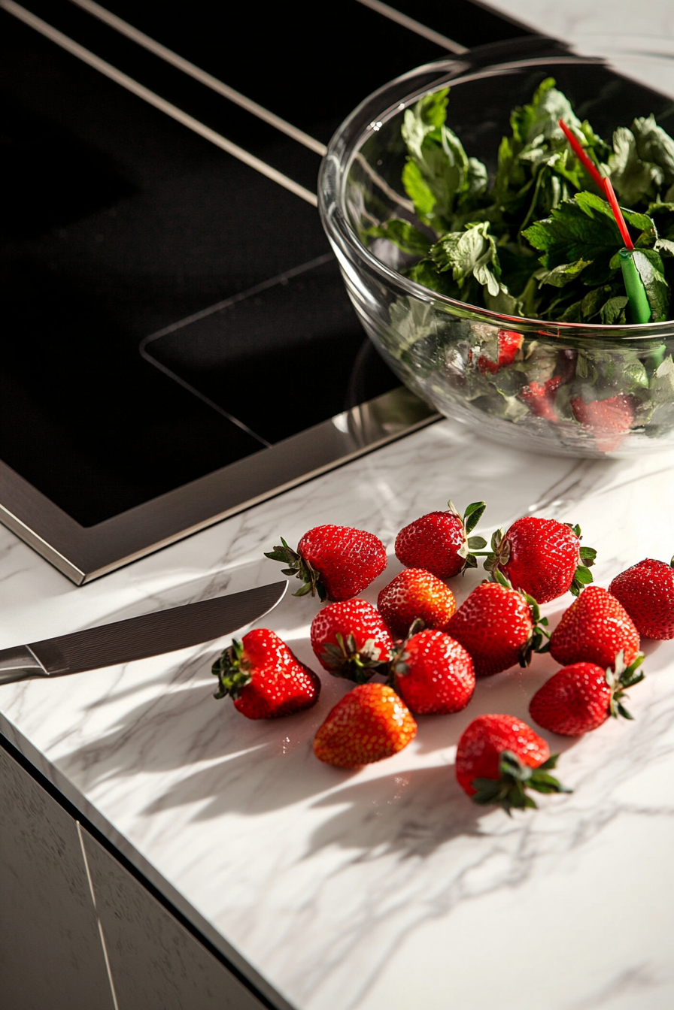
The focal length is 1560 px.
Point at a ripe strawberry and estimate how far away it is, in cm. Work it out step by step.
Position in the image: (332, 561)
Edge pixels: (265, 557), (385, 560)
Span in the image = sqrt((385 - 265)**2 + (560 - 557)**2) = 120 px
Physical span ~ 4.8 cm
Distance = focal length * physical span / span in the image = 1560 * 4.8 / 120 = 62.4 cm
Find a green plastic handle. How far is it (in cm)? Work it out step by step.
Position in the image: (633, 288)
Edge pixels: (623, 249), (643, 322)
Span in the image = sqrt((643 - 623)**2 + (322 - 249)**2) = 76 px
Physical span ~ 3.1 cm
Distance = focal length * physical span / span in the image = 1560 * 3.1 / 76 = 63.6 cm
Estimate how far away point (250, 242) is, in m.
0.872
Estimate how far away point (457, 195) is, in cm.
73.8
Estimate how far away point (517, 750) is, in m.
0.550
